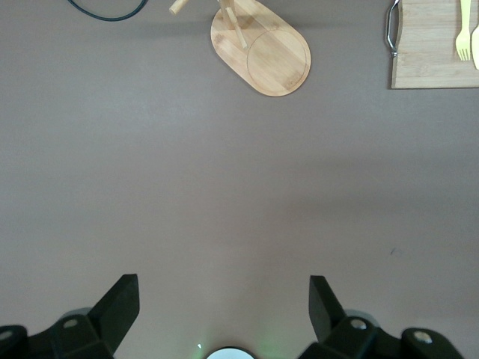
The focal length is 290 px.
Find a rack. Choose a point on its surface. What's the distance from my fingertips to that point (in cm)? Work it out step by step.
Where the fingertips would meet: at (223, 292), depth ≈ 16.4 cm
Rack: at (278, 51), depth ≈ 58.0 cm
Ahead = object depth − fingertip depth = 58.0 − 16.4 = 41.6 cm
Right of the fingertips ≈ 8.3 cm
Down from the fingertips ≈ -32.5 cm
Straight-line distance = √(ahead² + right² + down²) = √(41.6² + 8.3² + (-32.5)²) = 53.4 cm
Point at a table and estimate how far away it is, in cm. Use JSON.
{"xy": [223, 295], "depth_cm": 69.3}
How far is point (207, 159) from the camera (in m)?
0.634
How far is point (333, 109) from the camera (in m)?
0.609
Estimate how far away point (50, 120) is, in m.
0.626
